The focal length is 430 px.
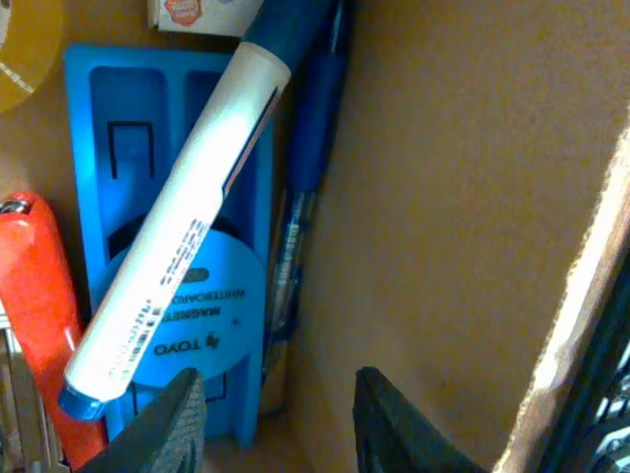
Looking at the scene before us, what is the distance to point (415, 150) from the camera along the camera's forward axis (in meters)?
0.100

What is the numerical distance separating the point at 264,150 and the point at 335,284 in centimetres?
4.9

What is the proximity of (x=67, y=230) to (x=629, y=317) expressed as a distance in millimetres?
312

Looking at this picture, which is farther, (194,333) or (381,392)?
(194,333)

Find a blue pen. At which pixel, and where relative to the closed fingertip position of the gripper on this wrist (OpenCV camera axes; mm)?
[315,118], offset (8, -69, 34)

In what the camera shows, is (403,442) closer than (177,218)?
Yes

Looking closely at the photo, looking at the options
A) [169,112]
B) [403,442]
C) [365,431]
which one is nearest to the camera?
[403,442]

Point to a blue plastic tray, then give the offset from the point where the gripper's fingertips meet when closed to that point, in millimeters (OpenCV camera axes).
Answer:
(113, 145), offset (-45, -58, 12)

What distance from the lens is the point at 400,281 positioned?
108mm

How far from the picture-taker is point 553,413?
12.30 inches

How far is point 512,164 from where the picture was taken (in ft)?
0.253

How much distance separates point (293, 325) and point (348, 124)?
0.085m

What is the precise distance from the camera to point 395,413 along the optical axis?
0.237 feet

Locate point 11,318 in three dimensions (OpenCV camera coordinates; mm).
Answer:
(-81, 22, 107)

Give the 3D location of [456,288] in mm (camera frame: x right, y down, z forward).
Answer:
(29, 11, 91)

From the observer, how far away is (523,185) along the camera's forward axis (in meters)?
0.076

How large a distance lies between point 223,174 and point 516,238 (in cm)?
6.3

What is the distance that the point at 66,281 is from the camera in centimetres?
11.2

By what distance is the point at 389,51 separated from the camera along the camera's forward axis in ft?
0.349
